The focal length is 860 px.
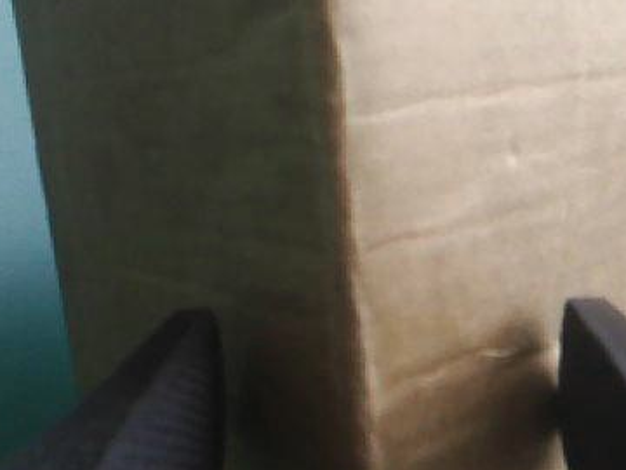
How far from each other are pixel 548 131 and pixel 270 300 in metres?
0.050

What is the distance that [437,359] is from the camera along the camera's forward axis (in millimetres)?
111

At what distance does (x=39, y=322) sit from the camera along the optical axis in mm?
367

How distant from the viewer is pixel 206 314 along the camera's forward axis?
0.381ft

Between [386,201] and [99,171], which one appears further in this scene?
[99,171]

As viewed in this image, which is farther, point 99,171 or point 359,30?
point 99,171

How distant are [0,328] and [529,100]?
283 mm

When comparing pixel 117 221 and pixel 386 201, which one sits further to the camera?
pixel 117 221

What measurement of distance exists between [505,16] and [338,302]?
0.049 m

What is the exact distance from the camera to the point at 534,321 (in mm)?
127

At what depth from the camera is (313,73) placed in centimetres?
9.7

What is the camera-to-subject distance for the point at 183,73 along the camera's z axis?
0.393 ft

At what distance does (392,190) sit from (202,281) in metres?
0.036

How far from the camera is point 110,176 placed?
14.6cm

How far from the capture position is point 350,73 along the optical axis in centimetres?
9.7

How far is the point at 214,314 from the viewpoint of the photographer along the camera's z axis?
123 mm

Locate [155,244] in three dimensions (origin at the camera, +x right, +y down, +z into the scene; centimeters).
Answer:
(-2.4, 0.1, 13.7)

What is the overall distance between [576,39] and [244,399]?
0.075 metres

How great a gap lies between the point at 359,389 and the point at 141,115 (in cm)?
5.6

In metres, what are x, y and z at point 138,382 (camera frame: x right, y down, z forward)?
(-0.019, 0.016, 0.098)

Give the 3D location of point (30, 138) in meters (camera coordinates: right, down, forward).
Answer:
(-0.128, -0.045, 0.402)
